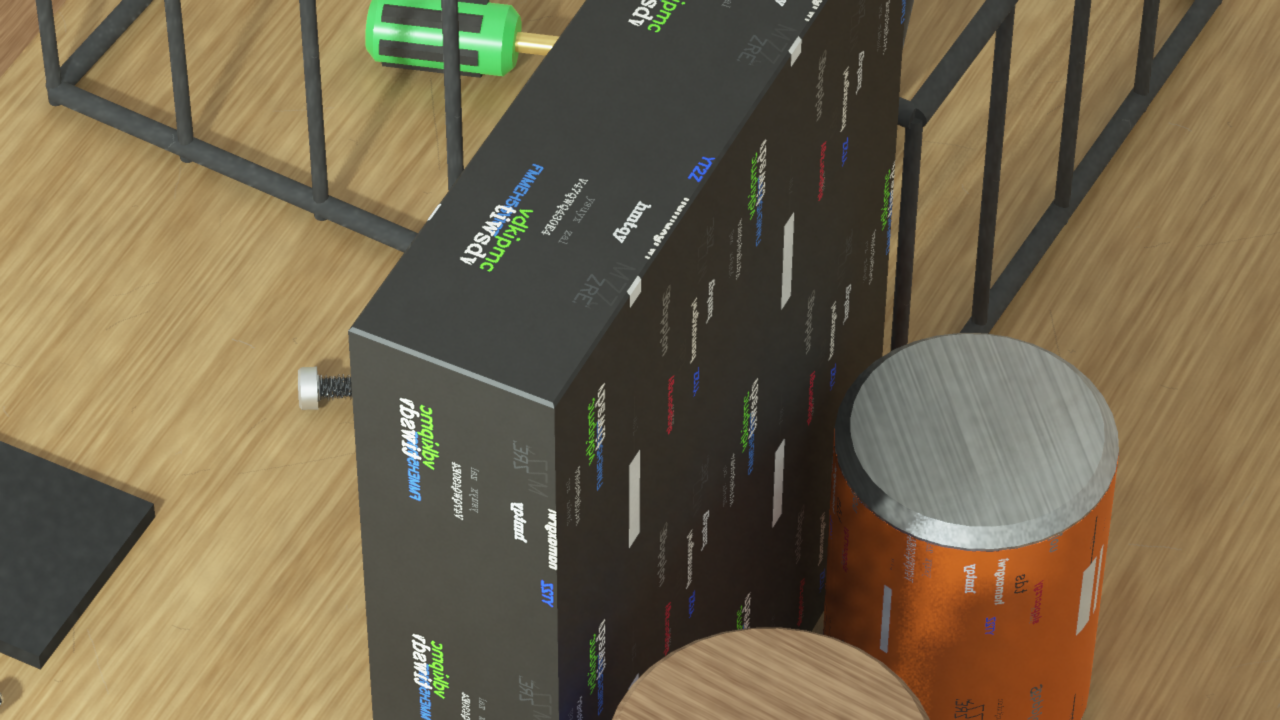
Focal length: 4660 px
**Question:** Does the screwdriver at <420, 42> lie beyond 0.69 m of the camera?
**Answer:** Yep.

**Question:** Does the can at <973, 525> lie beyond 2 m of the camera?
**Answer:** Nope.

**Question:** Does the surface at <1068, 583> lie beyond 0.64 m of the camera?
**Answer:** Yep.

**Question:** Does the surface at <1190, 358> lie beyond 0.6 m of the camera?
**Answer:** Yep.

**Question:** Does the surface at <316, 574> lie beyond 0.6 m of the camera?
**Answer:** Yep.

**Question:** Does the surface at <819, 492> lie beyond 0.5 m of the camera?
**Answer:** Yep.

**Question:** How far away does the surface at <448, 642> sit from the point where this was shot?
**Answer:** 1.10 m.

